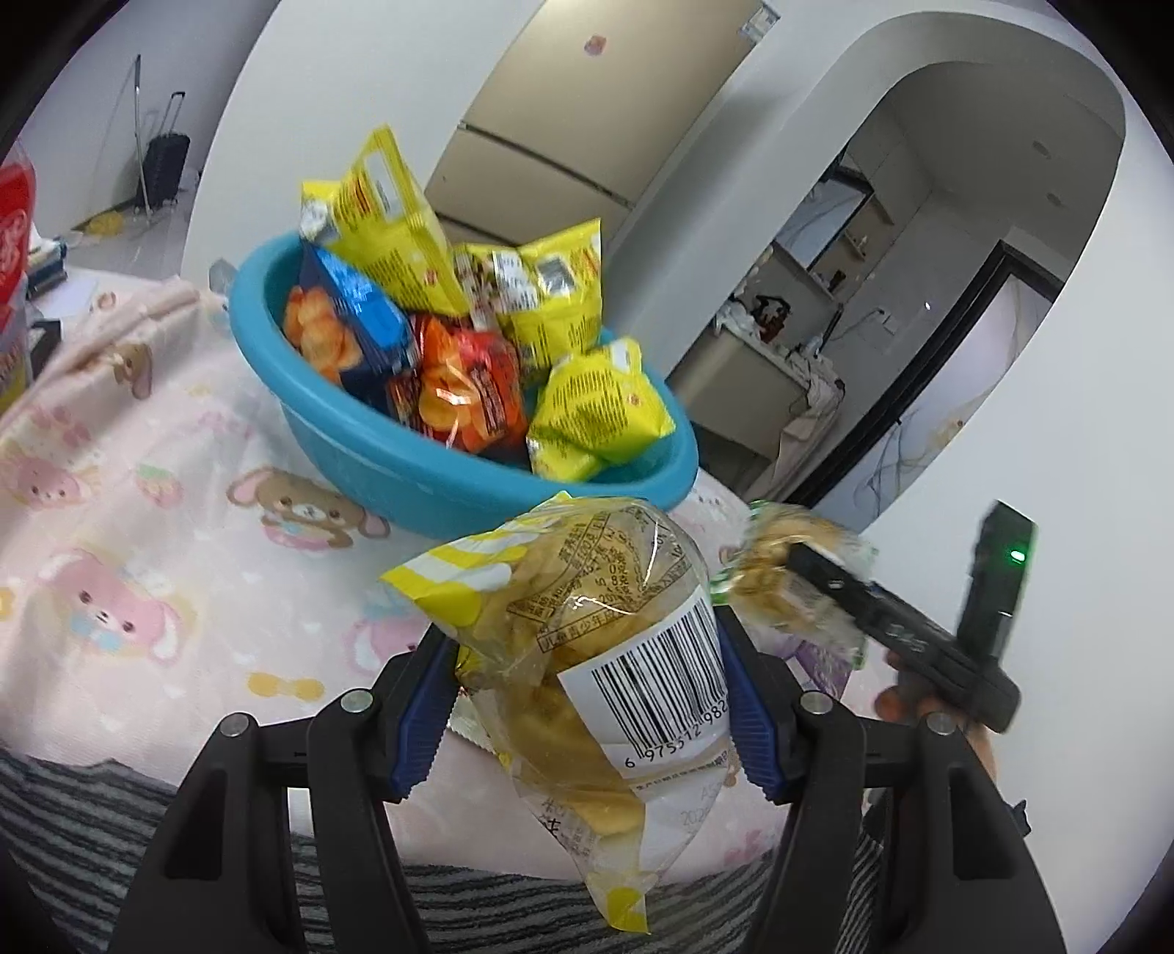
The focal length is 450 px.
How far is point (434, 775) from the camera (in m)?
0.164
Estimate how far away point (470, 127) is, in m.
0.802
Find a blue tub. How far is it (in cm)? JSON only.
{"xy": [438, 492], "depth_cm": 16.7}
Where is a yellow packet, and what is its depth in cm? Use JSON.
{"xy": [601, 412], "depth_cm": 29.6}
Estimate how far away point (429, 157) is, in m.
1.073
